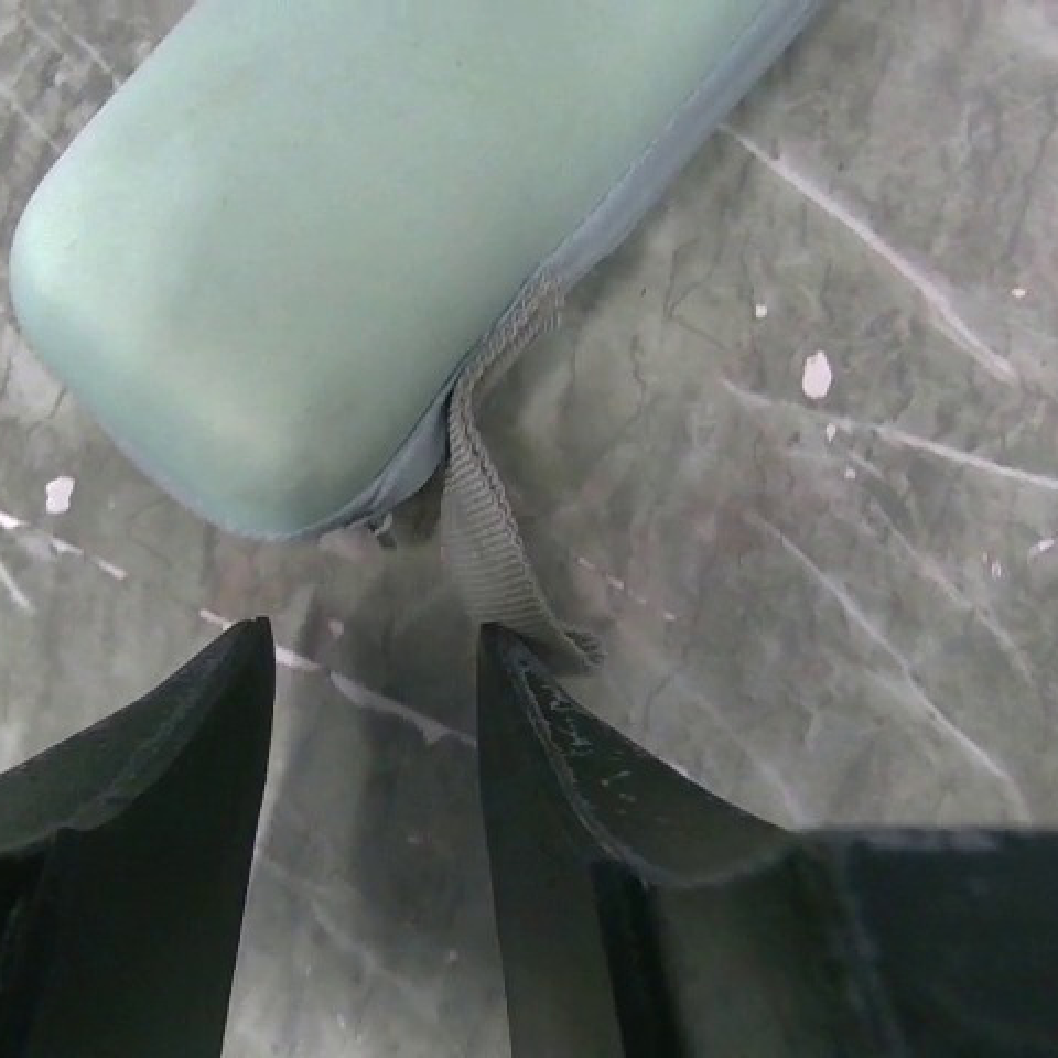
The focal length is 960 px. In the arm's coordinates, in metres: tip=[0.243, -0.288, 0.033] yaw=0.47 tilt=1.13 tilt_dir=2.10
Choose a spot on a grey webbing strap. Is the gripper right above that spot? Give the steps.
Grey webbing strap: at (481, 545)
Where the gripper would land: (394, 661)
Gap right in the picture ≈ 0.016 m
Gap up in the picture ≈ 0.019 m
Picture right, in the arm's axes = (cos(yaw), sin(yaw)) = (cos(0.47), sin(0.47)) = (0.892, 0.453)
Picture up, in the arm's axes = (-sin(yaw), cos(yaw)) = (-0.453, 0.892)
Move = gap right × picture right + gap up × picture up = 0.016 × (0.892, 0.453) + 0.019 × (-0.453, 0.892) = (0.006, 0.024) m
Goal = tip + move = (0.243, -0.288) + (0.006, 0.024) = (0.249, -0.264) m
Length of the move = √(0.006² + 0.024²) = 0.025 m
Lined up (within 0.02 m)? 0.025 ≥ 0.02, so no
